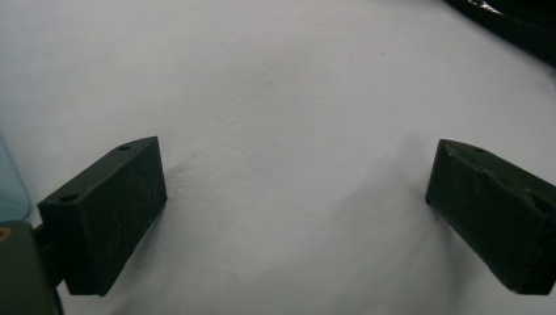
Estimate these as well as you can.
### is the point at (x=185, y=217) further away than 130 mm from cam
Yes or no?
no

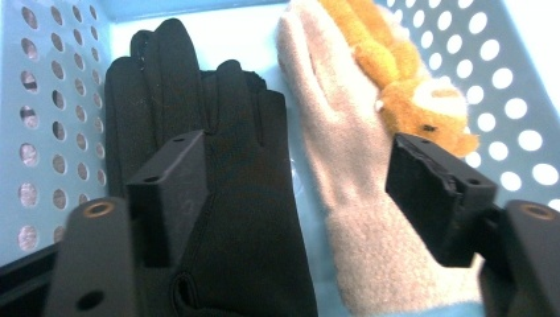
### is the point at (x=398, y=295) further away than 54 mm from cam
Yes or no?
yes

